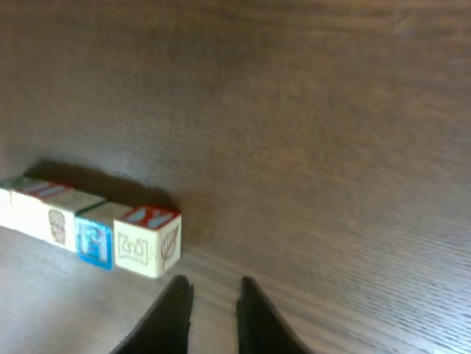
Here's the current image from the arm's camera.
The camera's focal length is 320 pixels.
what depth is the K-and-pineapple block at (147, 230) at
(Unit: centimetres) Tell me briefly.
Answer: I'd estimate 17.9cm.
will need to grip the K-and-pineapple block at (147, 230), how wide is it
(Unit: centimetres) Tell me briefly.
Answer: Just about 3.9cm.
